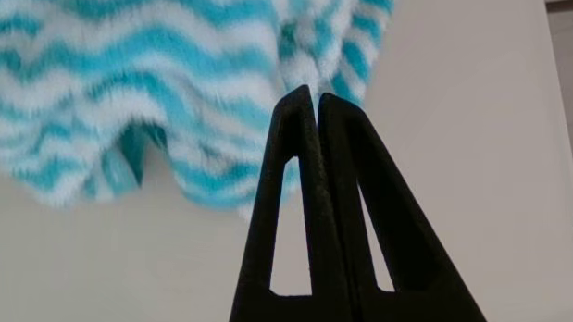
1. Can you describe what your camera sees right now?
A fluffy cloth with wavy blue and white stripes lies bunched up on a plain, pale surface, in the upper left of the view. My black gripper fingers reach up from the bottom, with their tips close together near the cloth's lower right part.
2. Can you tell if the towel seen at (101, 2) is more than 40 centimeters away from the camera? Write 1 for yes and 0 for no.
0
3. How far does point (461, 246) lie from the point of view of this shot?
Around 35.4 centimeters.
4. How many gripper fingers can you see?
I can see two gripper fingers.
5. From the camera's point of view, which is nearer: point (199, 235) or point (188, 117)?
Point (188, 117).
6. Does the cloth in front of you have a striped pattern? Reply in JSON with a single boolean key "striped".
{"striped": true}
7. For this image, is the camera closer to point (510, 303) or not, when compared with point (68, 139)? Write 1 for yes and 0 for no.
0
